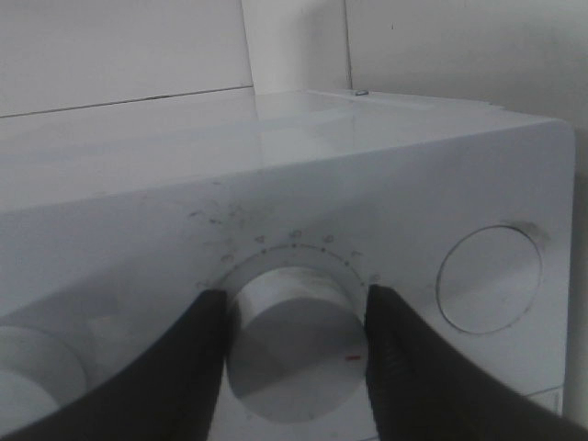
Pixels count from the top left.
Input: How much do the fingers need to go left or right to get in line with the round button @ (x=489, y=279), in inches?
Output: right: 2.3
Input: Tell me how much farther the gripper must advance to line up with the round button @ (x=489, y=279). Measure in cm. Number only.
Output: 1.9
